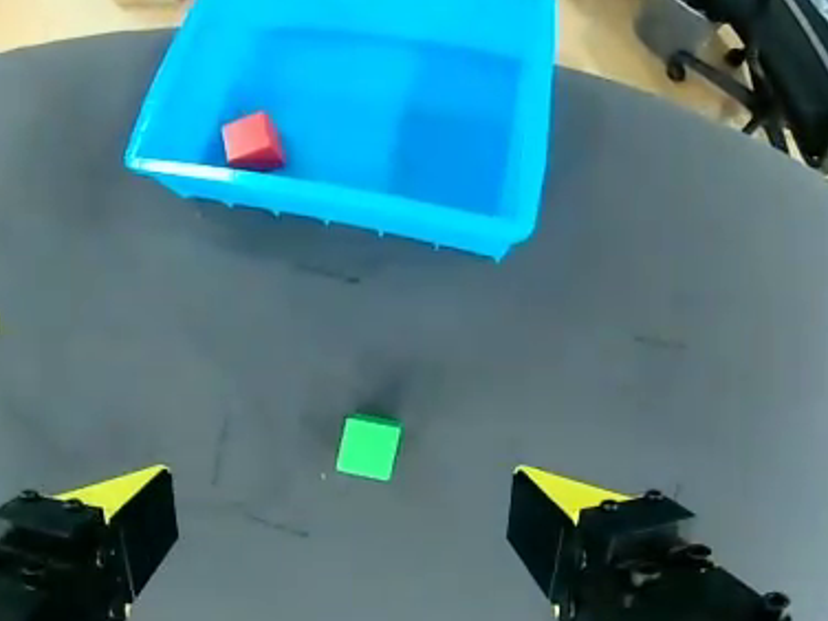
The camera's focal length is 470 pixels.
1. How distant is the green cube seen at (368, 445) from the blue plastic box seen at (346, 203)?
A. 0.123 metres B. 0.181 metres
A.
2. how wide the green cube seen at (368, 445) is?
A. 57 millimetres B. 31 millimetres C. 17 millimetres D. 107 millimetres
B.
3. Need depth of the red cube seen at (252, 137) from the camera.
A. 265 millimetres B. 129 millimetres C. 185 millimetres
A.
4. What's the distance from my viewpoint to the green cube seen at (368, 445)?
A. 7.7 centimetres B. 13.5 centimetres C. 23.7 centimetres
C.
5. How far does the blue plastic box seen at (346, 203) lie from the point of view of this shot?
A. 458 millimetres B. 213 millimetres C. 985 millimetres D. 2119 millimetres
B.
